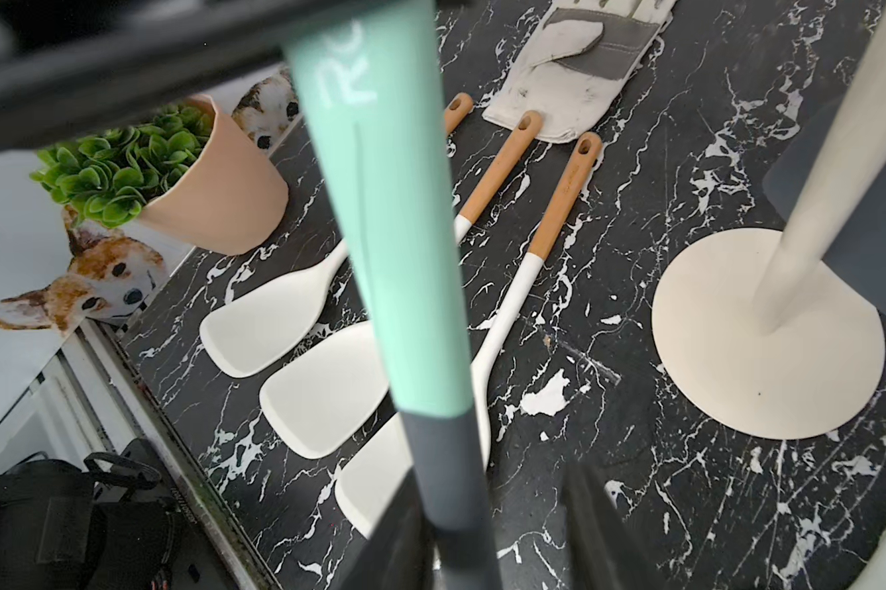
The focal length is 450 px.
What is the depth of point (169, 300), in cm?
51.1
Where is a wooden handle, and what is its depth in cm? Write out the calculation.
Location: (584, 155)
Endpoints: (535, 254), (595, 134)
Size in the image = sqrt((595 - 535)**2 + (254 - 134)**2) = 134 px
Physical size ~ 11.7 cm
Depth = focal length * physical size / size in the image = 450 * 11.7 / 134 = 39.3 cm
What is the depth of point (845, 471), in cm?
26.0
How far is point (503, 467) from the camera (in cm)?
32.0
